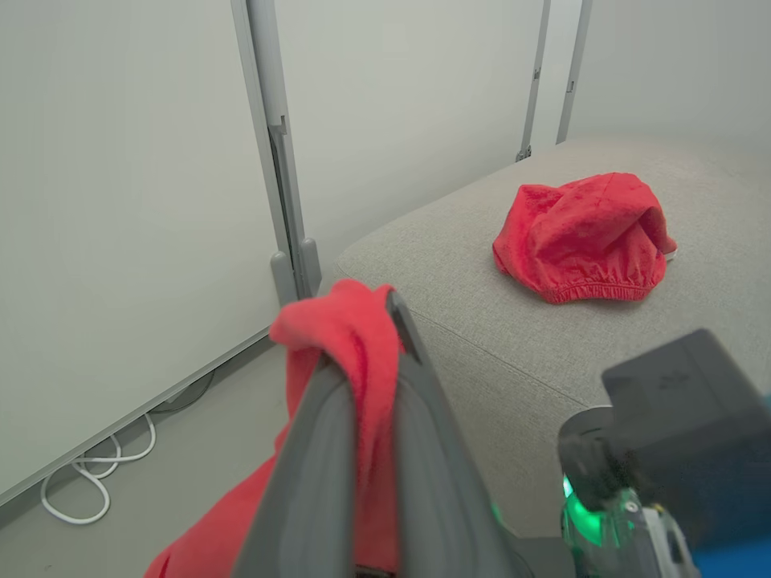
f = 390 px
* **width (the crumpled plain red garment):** 12.9 cm.
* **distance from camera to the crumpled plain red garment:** 40.6 cm.
